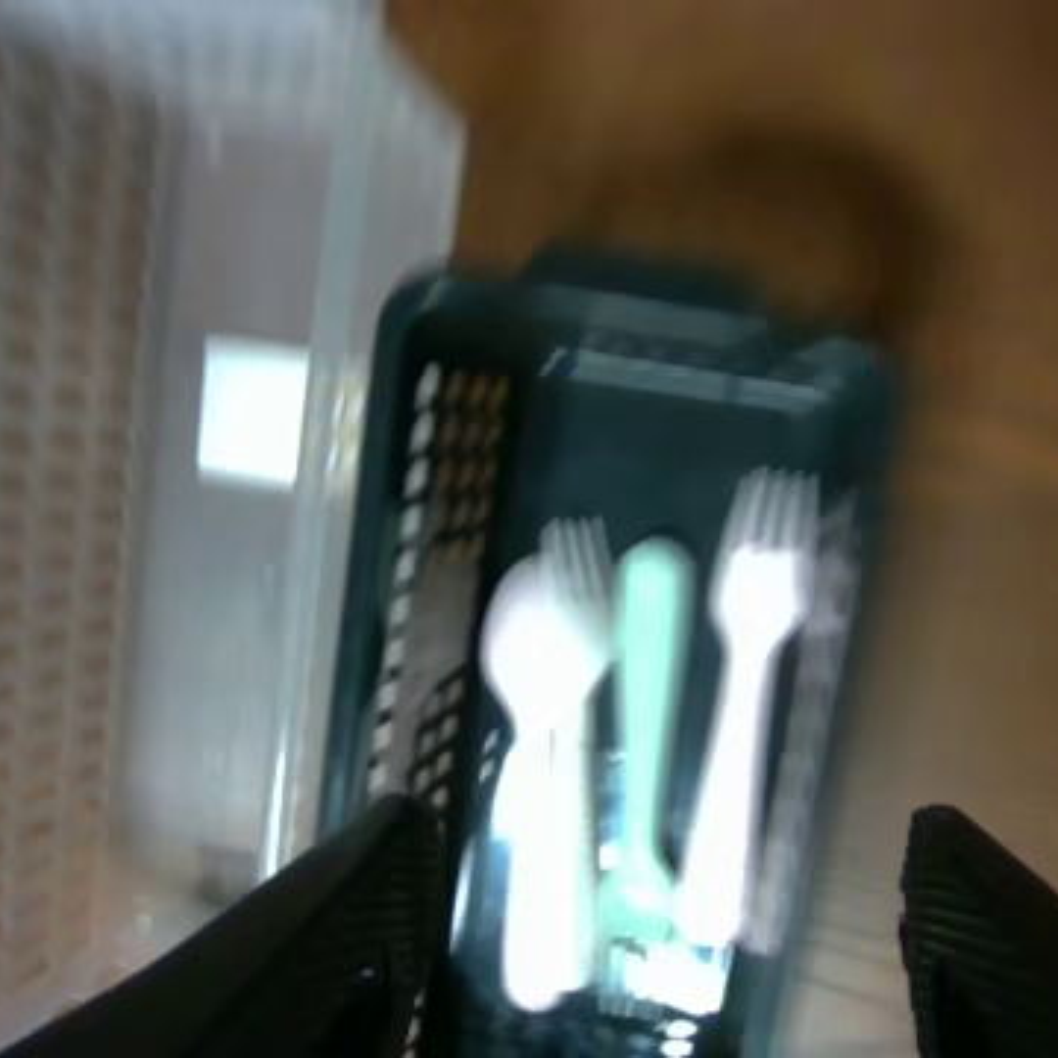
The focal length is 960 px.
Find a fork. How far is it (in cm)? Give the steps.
Pixel: (762, 571)
Opposite edges: (701, 945), (780, 473)
Apparent size = √((780 - 701)² + (945 - 473)²) = 479 px
Actual size ≈ 15.8 cm
Distance from the camera = focal length · actual size / apparent size = 960 · 15.8 / 479 = 31.7 cm
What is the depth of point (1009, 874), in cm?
7.6
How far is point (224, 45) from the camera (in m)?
0.26
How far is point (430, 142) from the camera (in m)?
0.28
